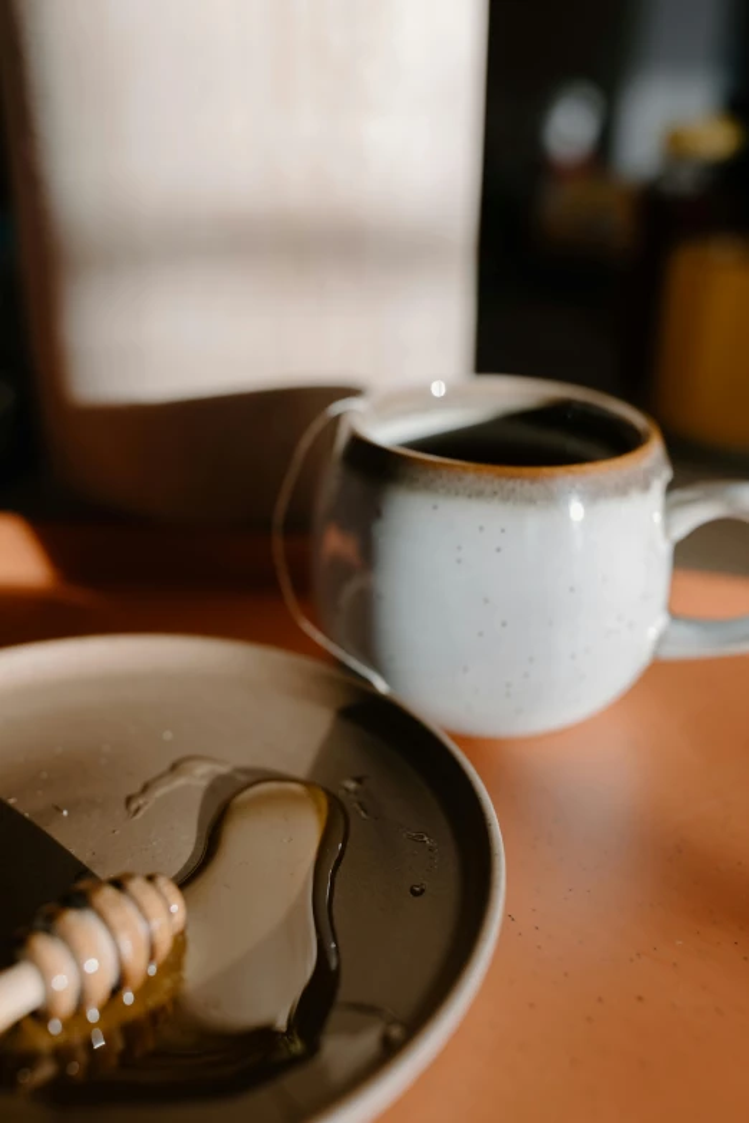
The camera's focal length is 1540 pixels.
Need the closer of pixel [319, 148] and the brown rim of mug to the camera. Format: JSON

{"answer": "brown rim of mug"}

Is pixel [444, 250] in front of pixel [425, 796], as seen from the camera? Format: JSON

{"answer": false}

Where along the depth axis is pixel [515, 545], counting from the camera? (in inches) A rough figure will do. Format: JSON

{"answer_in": 16}

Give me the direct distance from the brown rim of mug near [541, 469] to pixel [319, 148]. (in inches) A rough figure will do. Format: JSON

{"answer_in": 7}

